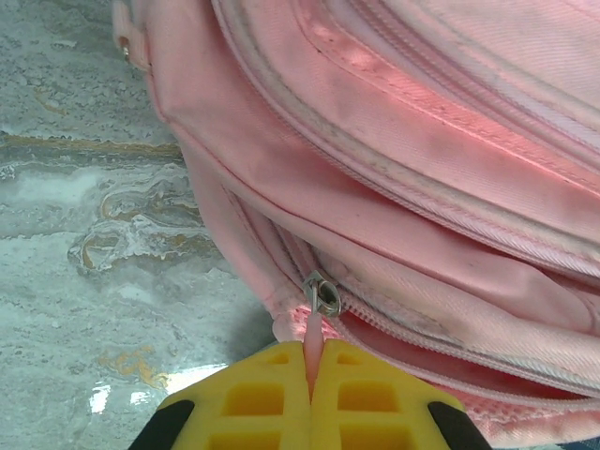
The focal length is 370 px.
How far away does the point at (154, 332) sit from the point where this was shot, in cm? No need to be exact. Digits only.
20
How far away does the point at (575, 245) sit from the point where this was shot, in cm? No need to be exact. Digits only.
16
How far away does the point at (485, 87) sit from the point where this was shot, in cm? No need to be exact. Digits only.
16
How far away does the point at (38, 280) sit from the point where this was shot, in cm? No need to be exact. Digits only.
18
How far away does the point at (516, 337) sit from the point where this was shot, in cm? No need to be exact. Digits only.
14
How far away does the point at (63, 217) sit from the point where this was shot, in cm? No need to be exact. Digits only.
18
